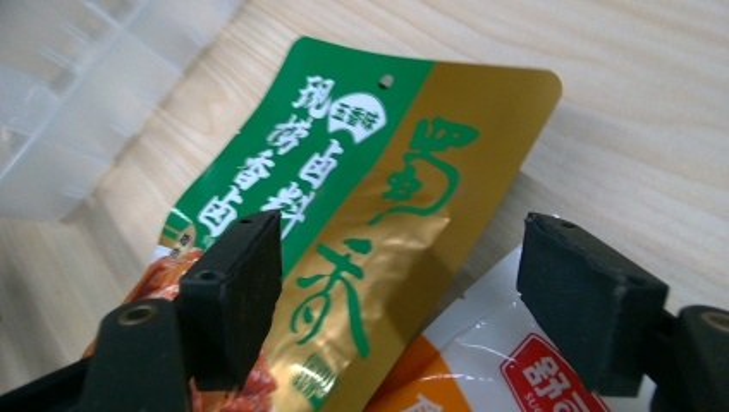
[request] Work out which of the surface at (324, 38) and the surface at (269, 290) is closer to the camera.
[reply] The surface at (269, 290).
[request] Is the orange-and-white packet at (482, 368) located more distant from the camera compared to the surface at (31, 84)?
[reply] No.
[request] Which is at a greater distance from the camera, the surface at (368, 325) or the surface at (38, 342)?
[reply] The surface at (38, 342).
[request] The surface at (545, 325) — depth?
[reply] 8.7 centimetres.
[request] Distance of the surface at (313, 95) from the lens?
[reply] 19.9 centimetres.
